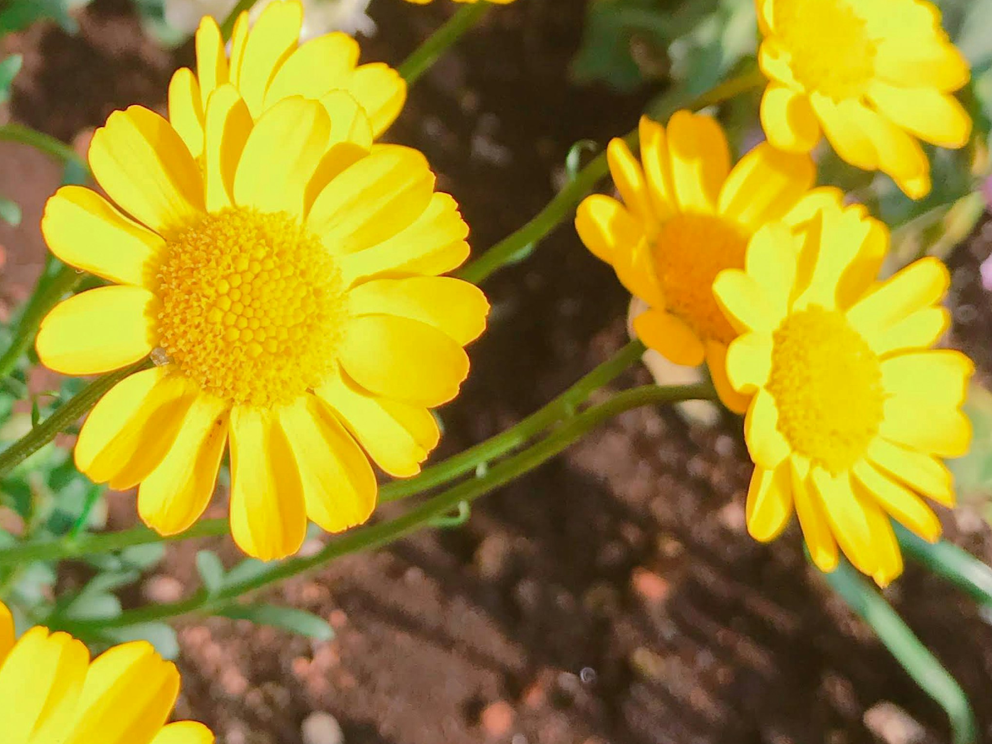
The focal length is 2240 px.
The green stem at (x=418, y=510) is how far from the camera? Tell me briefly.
The green stem at (x=418, y=510) has a depth from the camera of 21.9 cm.
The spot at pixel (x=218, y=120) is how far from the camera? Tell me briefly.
The spot at pixel (x=218, y=120) has a depth from the camera of 18.7 cm.
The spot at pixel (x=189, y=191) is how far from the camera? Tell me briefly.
The spot at pixel (x=189, y=191) has a depth from the camera of 18.9 cm.
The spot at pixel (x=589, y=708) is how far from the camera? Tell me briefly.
The spot at pixel (x=589, y=708) has a depth from the camera of 31.6 cm.
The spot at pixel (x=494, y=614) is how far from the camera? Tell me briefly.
The spot at pixel (x=494, y=614) has a depth from the camera of 32.1 cm.
